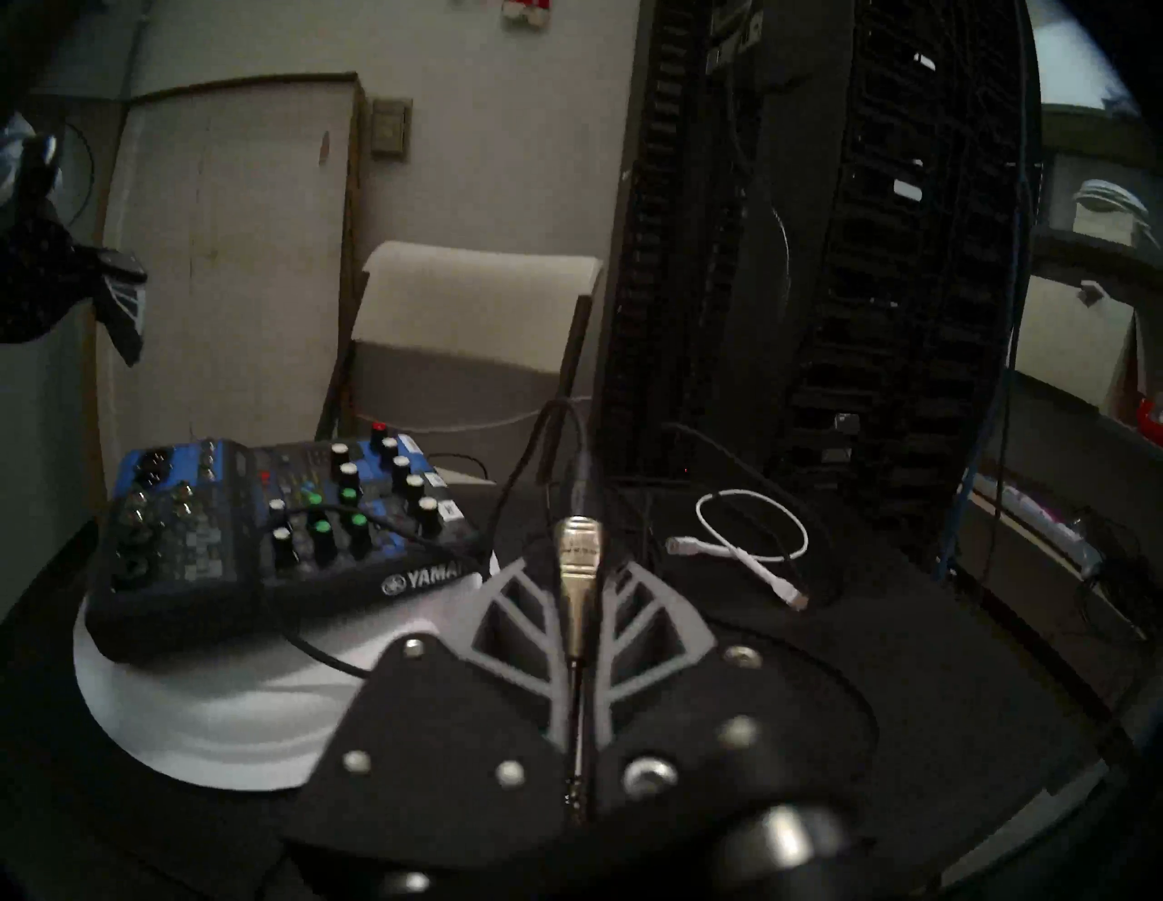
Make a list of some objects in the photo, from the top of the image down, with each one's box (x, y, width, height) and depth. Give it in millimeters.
black server rack: [598, 0, 442, 561], 376 mm
beige wooden panel: [98, 82, 257, 402], 781 mm
wall light switch: [371, 99, 42, 60], 884 mm
white folding chair: [343, 242, 259, 233], 832 mm
blue black audio mixer: [85, 424, 406, 239], 185 mm
white round plate: [74, 575, 407, 216], 162 mm

